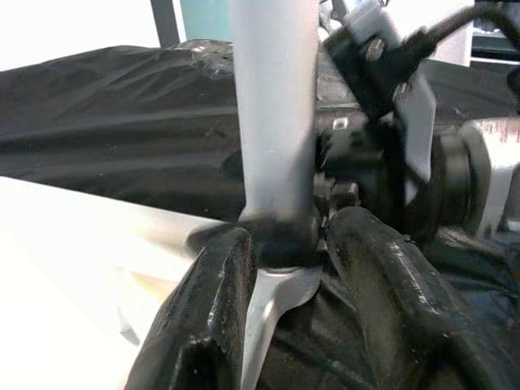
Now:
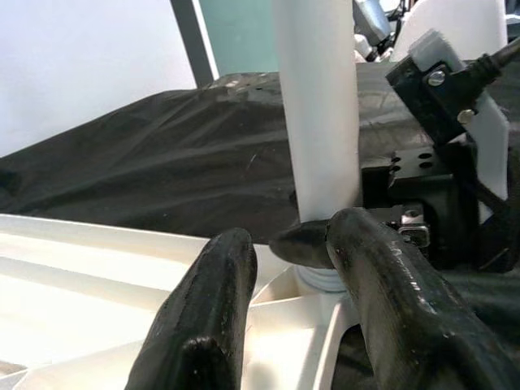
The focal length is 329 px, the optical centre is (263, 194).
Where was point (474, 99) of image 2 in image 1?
moved
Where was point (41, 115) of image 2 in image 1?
out of view
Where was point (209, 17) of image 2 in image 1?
out of view
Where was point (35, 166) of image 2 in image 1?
out of view
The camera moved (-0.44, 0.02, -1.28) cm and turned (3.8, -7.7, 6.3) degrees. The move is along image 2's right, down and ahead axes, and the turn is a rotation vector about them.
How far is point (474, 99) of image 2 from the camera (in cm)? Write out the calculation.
Match in image 1: it moved, so can't triangulate
Estimated depth ≈ 12.5 cm
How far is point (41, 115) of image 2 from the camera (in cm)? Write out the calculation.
Match in image 1: out of view, so can't triangulate
Estimated depth ≈ 53.7 cm
